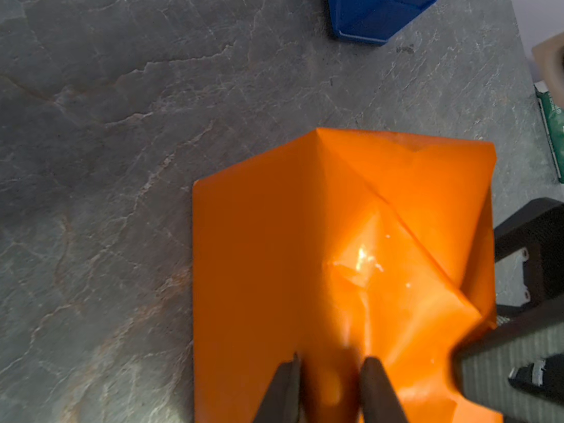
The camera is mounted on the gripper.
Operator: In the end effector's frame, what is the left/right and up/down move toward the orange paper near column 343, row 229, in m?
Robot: Right by 0.007 m; up by 0.037 m.
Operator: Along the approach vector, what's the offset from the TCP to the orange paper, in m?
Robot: 0.015 m.
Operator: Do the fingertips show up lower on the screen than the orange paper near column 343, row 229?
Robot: Yes.
